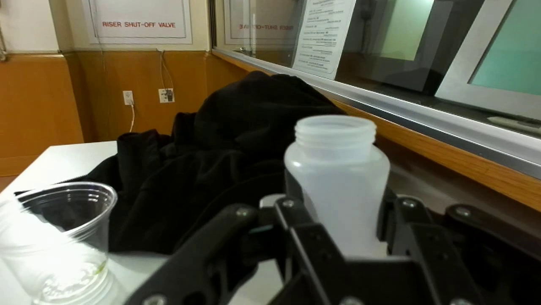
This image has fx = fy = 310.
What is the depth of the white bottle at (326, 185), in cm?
14.1
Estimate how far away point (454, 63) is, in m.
0.509
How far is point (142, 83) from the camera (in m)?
2.814
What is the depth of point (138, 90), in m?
2.825
